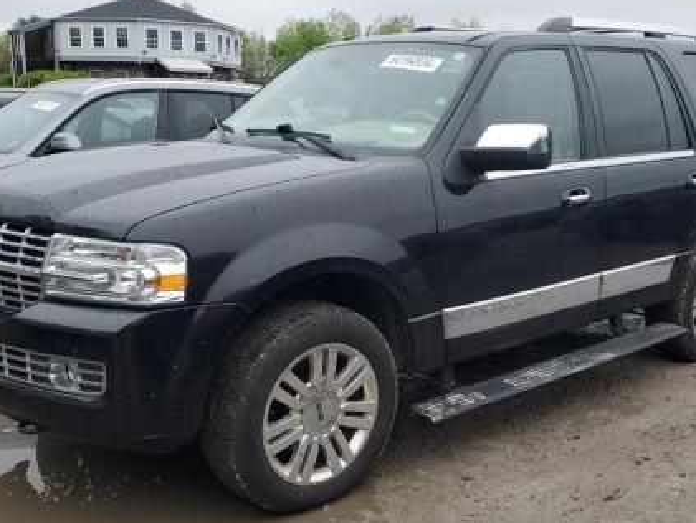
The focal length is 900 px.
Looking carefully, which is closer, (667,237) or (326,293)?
(326,293)

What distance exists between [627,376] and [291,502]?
2819mm

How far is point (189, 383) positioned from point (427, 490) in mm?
1295

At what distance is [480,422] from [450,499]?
962 mm

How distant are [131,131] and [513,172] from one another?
12.1 feet

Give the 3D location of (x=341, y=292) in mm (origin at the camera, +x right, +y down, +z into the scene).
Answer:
(-28, 131, 3828)

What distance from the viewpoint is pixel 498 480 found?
13.3 ft

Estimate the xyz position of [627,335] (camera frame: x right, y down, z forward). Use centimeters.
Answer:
(165, 43, 526)

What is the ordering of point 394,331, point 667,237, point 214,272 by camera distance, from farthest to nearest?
point 667,237 > point 394,331 > point 214,272

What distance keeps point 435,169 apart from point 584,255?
1.13 metres

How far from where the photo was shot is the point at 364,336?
367cm

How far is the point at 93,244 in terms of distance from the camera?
3.21 metres

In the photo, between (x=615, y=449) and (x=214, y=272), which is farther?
(x=615, y=449)

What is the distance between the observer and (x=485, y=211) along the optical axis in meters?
4.11

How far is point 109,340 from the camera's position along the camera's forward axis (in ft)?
10.2

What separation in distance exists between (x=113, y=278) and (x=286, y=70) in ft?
8.20

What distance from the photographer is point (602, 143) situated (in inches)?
189

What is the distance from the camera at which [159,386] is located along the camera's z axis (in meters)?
3.18

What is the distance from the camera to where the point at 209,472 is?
161 inches

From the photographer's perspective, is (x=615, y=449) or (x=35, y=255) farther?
(x=615, y=449)

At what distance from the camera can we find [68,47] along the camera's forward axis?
6348cm

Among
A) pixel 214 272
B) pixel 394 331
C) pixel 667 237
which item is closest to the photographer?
pixel 214 272

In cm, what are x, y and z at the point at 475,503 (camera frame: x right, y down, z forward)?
(55, 104, 381)
